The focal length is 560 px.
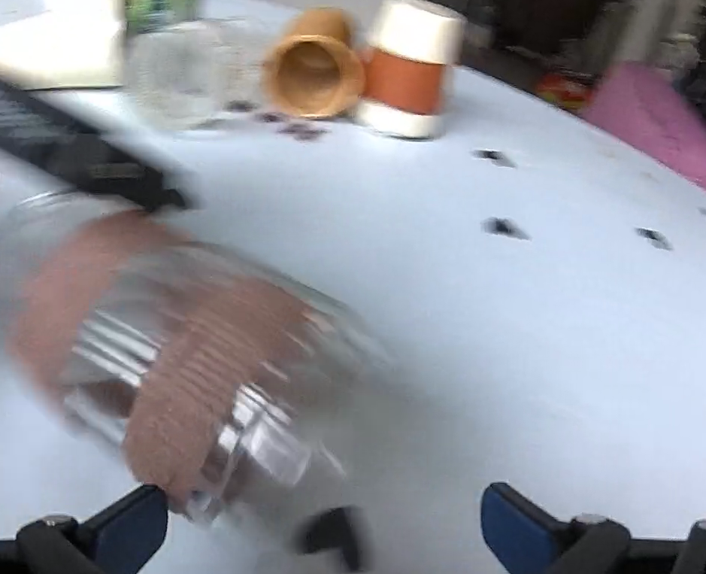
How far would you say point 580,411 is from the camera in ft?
0.862

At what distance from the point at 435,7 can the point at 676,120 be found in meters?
0.631

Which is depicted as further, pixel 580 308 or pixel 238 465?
pixel 580 308

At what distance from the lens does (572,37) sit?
12.704 feet

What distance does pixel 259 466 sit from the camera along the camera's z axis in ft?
0.363

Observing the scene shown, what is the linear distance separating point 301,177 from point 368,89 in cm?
12.1

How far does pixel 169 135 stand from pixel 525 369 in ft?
0.900

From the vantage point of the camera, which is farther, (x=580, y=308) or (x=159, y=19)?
(x=159, y=19)

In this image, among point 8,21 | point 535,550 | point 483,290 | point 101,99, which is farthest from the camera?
point 8,21

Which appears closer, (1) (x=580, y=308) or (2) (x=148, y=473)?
(2) (x=148, y=473)

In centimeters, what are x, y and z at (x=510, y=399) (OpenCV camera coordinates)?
(7.6, 5.2, 25.6)

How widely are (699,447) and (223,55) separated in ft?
1.243

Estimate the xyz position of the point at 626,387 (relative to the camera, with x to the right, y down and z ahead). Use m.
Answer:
(0.155, 0.053, 0.286)

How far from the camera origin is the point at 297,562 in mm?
173

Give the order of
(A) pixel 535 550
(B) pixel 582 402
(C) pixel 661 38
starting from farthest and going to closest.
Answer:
(C) pixel 661 38
(B) pixel 582 402
(A) pixel 535 550

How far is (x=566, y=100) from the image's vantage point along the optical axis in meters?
2.602

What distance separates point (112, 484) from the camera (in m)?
0.176

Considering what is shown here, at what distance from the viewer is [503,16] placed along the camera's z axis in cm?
397.6

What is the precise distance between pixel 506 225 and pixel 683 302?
0.157 metres

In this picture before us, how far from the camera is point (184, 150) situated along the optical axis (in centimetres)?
35.3

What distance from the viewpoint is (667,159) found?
2.365 ft

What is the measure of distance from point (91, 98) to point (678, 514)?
473 millimetres

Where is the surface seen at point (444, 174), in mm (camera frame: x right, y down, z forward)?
(69, -85, 413)
